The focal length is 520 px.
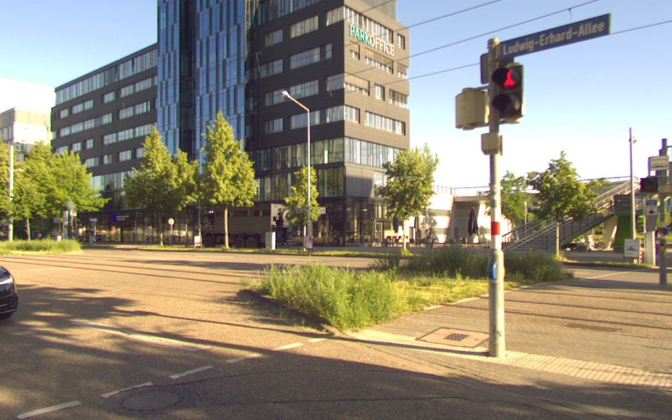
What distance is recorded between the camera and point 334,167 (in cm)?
5277

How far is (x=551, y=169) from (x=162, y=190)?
33.9 meters

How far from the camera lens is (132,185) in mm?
48855

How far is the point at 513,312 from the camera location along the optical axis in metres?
8.80

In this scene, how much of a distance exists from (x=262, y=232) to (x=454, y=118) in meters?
37.7

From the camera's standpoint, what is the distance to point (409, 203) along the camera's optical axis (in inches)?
1306

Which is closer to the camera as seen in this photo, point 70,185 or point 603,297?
point 603,297

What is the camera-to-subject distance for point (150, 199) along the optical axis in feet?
170

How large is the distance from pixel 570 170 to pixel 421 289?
18.5 m

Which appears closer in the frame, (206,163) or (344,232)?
(206,163)

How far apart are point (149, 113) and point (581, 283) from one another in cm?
7116

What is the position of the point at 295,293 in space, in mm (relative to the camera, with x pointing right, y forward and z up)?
(-729, 9058, -1419)

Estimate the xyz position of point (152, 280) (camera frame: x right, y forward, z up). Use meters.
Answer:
(-5.30, 14.59, -1.98)

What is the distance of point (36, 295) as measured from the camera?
1157 cm

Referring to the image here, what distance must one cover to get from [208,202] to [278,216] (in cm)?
601

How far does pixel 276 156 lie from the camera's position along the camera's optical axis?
62415mm

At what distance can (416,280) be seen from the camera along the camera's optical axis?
549 inches

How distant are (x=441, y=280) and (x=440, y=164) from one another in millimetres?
66394

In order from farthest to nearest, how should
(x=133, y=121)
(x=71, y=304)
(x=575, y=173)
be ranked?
(x=133, y=121), (x=575, y=173), (x=71, y=304)

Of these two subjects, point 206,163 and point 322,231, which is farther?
point 322,231

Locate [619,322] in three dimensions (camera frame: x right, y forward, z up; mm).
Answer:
(4079, 7786, -1583)

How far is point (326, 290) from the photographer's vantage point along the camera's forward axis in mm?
8048

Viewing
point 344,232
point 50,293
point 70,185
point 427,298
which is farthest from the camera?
point 70,185
